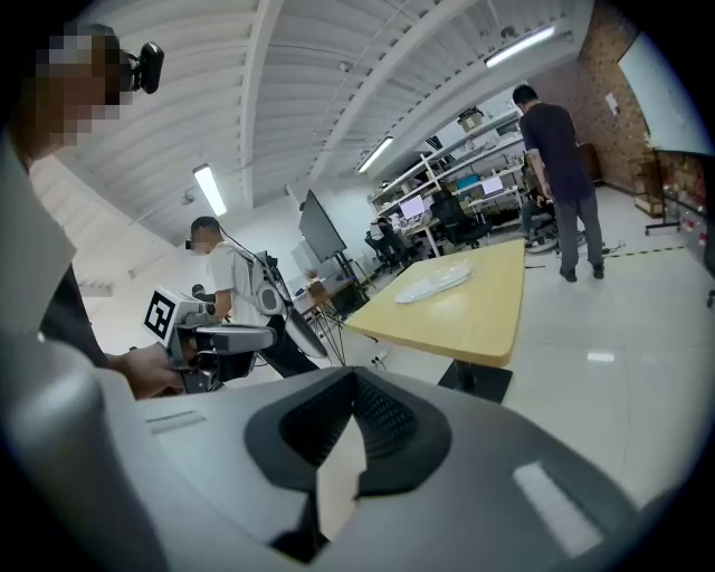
| the surface at (422, 321) distance from viewpoint (cm) | 46 |
| the surface at (253, 199) minus the surface at (292, 331) depth (cm) | 205 |
| the surface at (407, 189) to the surface at (292, 331) straight line (cm) | 414 |
| the surface at (442, 215) distance to camera (cm) | 223 |
